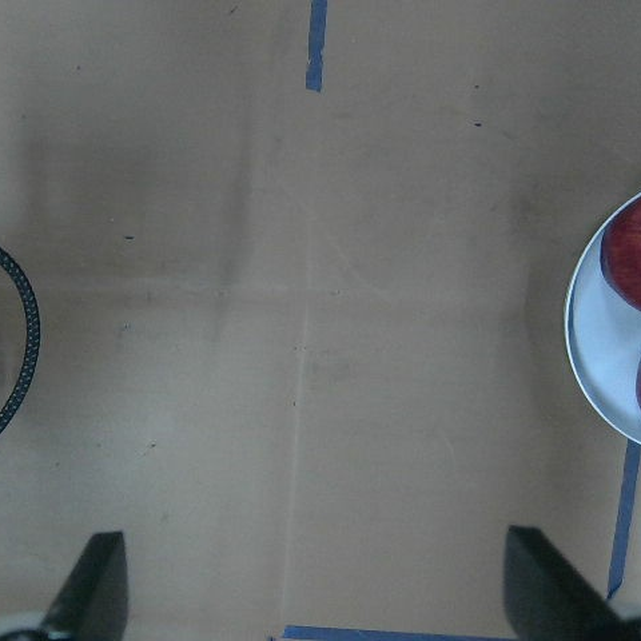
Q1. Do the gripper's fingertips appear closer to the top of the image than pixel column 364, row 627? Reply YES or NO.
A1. YES.

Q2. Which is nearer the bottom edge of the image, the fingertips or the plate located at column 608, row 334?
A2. The fingertips.

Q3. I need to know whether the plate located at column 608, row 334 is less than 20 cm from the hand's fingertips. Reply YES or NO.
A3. NO.

